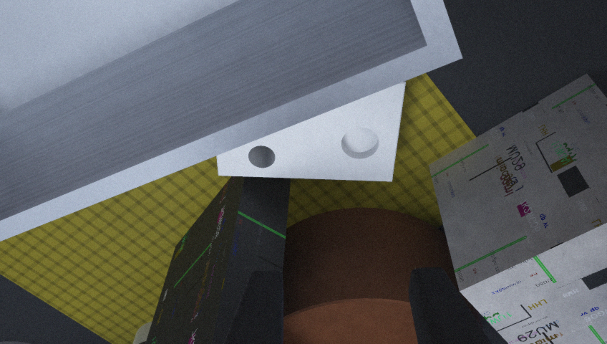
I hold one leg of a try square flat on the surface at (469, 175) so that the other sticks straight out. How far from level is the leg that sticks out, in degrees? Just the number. 0
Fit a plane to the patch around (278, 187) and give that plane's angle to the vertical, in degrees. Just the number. 0
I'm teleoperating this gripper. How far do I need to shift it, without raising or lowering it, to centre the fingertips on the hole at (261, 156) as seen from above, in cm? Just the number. 6.2
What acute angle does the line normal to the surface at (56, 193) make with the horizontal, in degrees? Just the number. 0
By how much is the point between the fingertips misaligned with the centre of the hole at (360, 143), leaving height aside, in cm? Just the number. 4.7
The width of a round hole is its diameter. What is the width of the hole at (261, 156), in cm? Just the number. 1.2
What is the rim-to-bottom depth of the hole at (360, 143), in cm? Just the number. 0.5
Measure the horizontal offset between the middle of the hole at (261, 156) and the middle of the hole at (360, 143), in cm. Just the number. 4.3
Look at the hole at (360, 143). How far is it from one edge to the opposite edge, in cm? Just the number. 1.6
